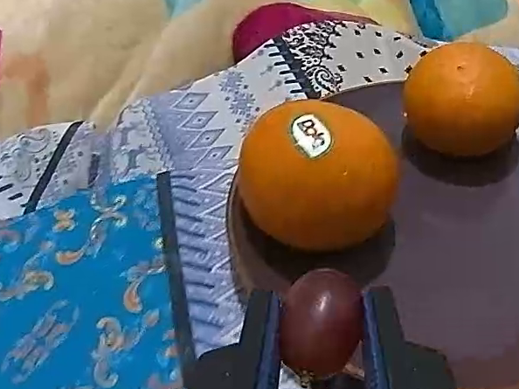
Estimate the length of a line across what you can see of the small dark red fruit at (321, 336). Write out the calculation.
Real size ≈ 2.4 cm
Edge pixels: (321, 268), (321, 377)
Size in pixels = 377 - 268 = 109 px
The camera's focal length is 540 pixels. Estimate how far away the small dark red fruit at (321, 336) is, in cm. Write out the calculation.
Depth = focal length · real size / size in pixels = 540 · 2.4 / 109 = 11.9 cm
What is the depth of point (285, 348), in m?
0.110
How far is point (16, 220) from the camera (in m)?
0.238
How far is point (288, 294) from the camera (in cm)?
11.8
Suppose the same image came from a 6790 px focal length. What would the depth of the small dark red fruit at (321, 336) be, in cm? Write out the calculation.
Depth = focal length · real size / size in pixels = 6790 · 2.4 / 109 = 149.5 cm
